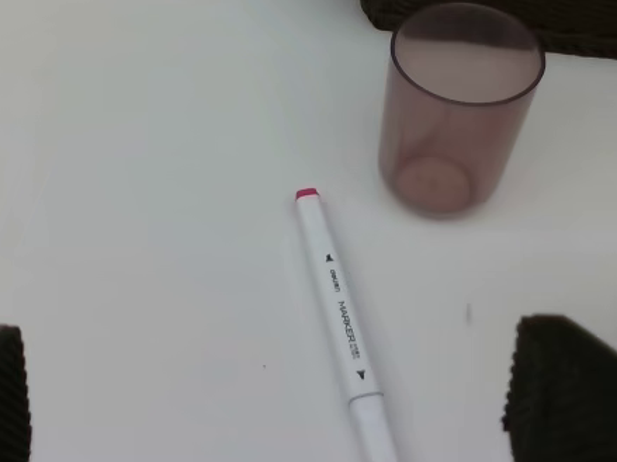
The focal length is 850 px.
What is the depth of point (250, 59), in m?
0.479
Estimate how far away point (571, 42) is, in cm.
46.4
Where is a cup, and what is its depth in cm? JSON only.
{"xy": [460, 106], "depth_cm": 33.9}
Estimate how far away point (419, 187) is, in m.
0.390
